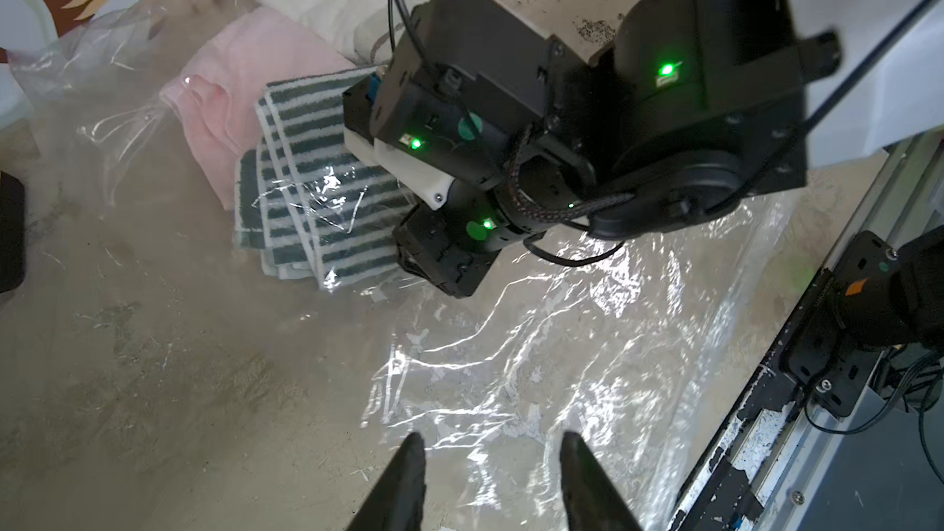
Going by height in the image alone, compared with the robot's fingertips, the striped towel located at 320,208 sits higher.
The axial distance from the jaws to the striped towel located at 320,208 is 24.2cm.
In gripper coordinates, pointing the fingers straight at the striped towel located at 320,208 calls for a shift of 15.6cm left and 3.0cm down.
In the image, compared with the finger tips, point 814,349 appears higher.
